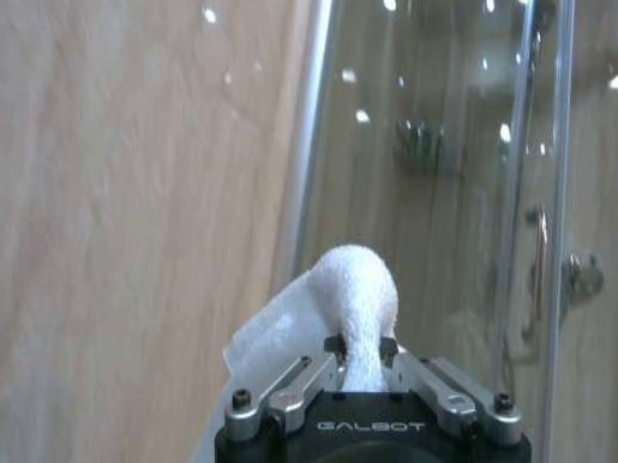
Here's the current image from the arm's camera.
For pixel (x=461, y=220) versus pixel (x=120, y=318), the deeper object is pixel (x=461, y=220).
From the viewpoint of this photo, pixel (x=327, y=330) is 20.2 cm away.
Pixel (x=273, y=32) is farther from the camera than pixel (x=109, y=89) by 20.9 cm.
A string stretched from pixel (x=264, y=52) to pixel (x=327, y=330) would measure 48.5 cm.
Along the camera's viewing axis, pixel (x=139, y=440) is 48.3 cm out.
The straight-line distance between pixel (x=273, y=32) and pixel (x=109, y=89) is 28.6 cm.
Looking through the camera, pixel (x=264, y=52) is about 61.2 cm away.
